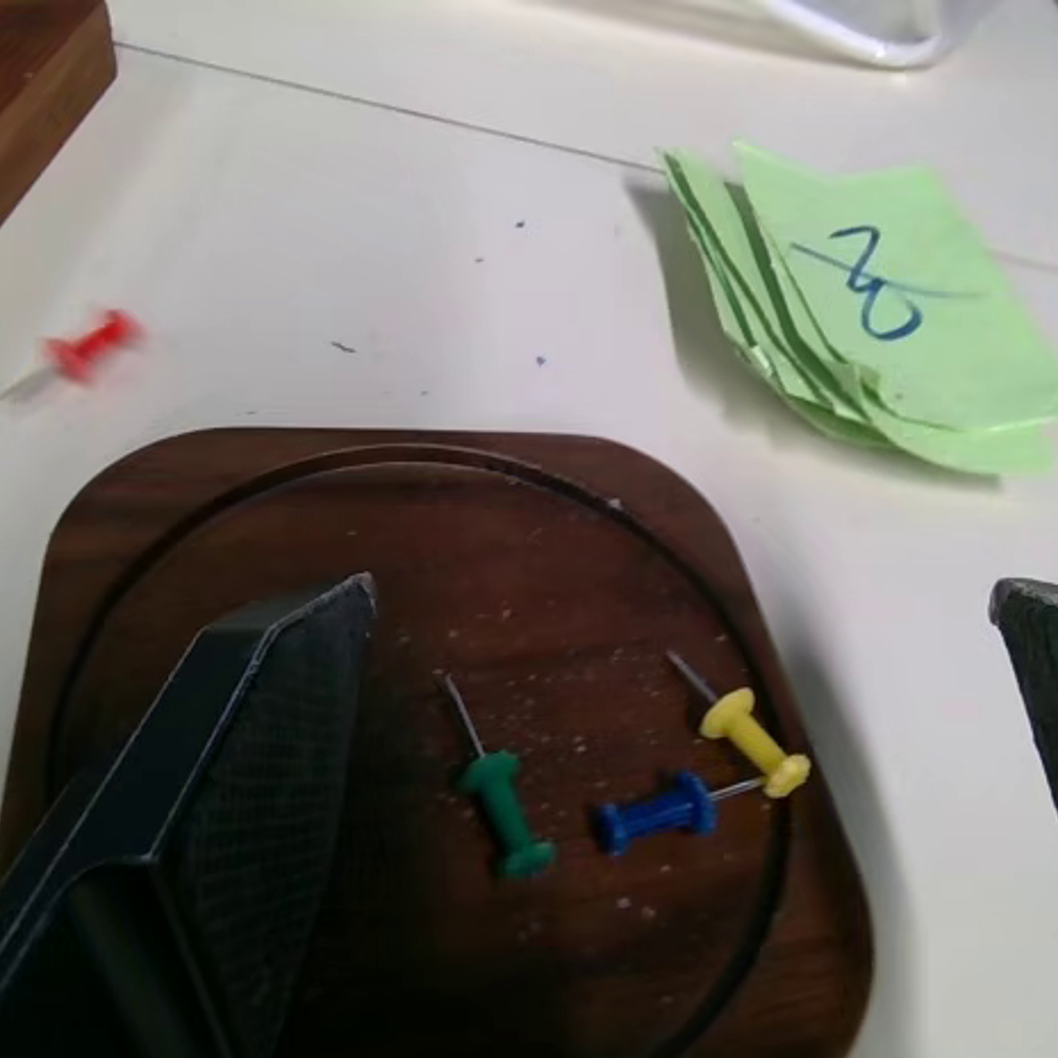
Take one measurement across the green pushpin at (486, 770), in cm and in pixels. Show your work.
Actual span: about 3.0 cm
Edge pixels: (449, 677), (529, 875)
Apparent span = sqrt((529 - 449)^2 + (875 - 677)^2) = 214 px
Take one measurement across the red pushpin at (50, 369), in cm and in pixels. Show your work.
Actual span: about 2.4 cm
Edge pixels: (4, 392), (137, 328)
Apparent span = sqrt((137 - 4)^2 + (392 - 328)^2) = 148 px
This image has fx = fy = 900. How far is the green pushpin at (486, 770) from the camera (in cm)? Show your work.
Distance = focal length * actual span / apparent span = 900 * 3.0 / 214 = 12.6 cm
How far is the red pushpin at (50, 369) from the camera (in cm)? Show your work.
Distance = focal length * actual span / apparent span = 900 * 2.4 / 148 = 14.6 cm
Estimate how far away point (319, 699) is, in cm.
8.4
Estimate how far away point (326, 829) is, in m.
0.08
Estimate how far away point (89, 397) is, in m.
0.15
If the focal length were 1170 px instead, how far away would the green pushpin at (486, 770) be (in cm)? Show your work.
Distance = focal length * actual span / apparent span = 1170 * 3.0 / 214 = 16.4 cm
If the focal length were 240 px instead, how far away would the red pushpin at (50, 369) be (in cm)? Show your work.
Distance = focal length * actual span / apparent span = 240 * 2.4 / 148 = 3.9 cm
